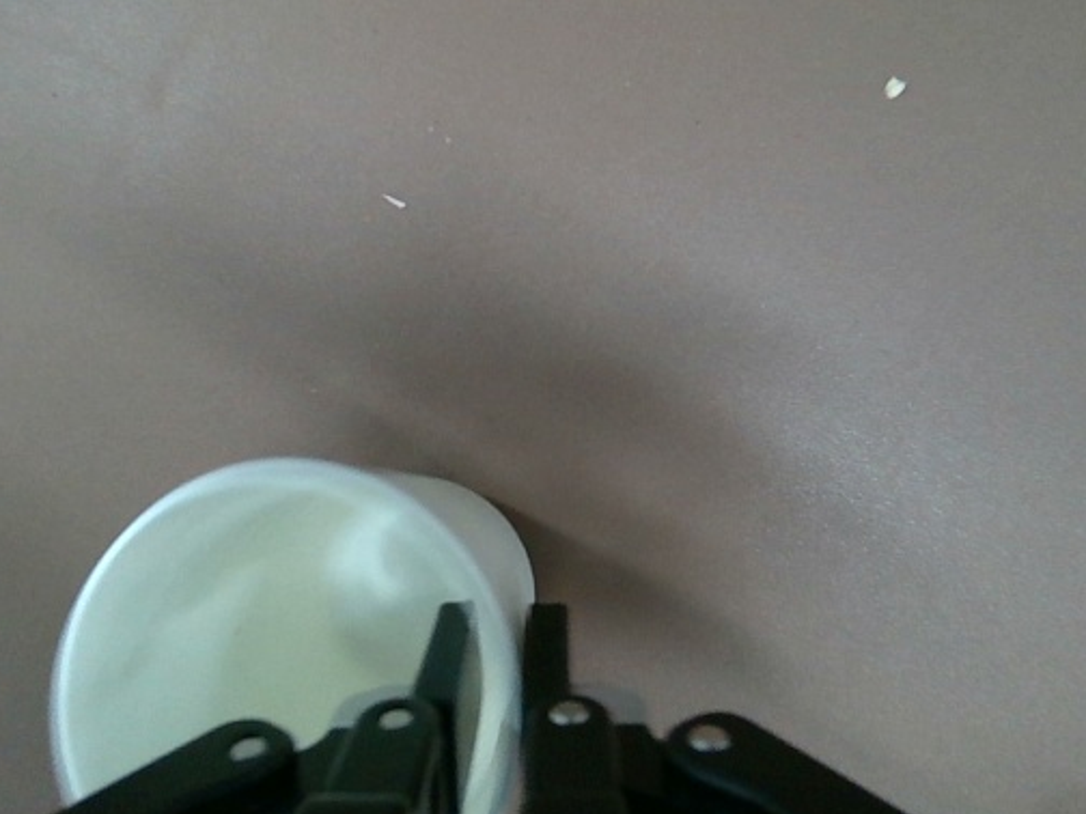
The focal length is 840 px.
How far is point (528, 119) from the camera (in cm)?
21.3
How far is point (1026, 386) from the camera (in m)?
0.194
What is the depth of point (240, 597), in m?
0.172
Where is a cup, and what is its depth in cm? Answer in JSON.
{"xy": [276, 591], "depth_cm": 18.2}
